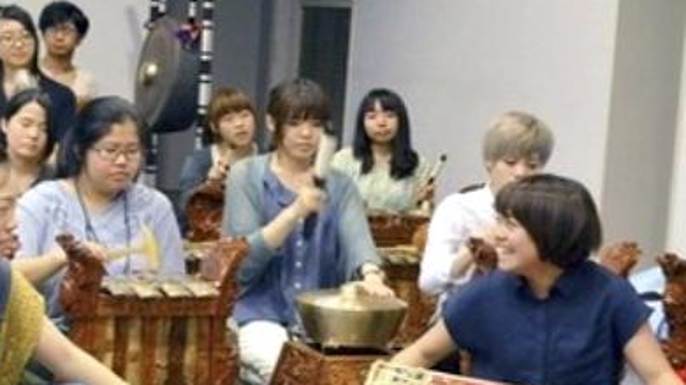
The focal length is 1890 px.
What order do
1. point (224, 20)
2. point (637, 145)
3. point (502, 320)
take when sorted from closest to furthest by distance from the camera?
point (502, 320), point (637, 145), point (224, 20)

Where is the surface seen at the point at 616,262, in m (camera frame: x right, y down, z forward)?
(0.74, 0.19, 5.13)

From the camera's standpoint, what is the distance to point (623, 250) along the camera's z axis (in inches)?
202

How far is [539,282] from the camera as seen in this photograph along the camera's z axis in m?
4.03

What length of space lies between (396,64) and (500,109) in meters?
1.26

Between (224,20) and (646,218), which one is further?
(224,20)

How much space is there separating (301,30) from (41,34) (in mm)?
3139

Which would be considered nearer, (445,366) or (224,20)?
(445,366)

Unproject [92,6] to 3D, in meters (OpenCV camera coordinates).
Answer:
(-1.17, -0.87, 8.83)

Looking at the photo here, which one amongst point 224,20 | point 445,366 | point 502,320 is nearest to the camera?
point 502,320

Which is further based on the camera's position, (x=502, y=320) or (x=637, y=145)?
(x=637, y=145)

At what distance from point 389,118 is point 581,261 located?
8.62 ft

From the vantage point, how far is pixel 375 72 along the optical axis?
941 centimetres

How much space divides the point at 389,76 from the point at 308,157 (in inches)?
160

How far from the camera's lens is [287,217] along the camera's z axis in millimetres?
4969

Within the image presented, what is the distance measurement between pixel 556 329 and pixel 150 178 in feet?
14.8

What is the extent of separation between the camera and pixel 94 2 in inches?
348

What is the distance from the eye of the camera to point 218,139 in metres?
6.83

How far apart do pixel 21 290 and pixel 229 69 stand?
26.6 ft

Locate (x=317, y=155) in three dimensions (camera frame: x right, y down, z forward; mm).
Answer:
(-70, -101, 5178)

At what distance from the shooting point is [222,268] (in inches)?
183

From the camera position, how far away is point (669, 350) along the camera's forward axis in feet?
16.8

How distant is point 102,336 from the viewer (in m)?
4.54
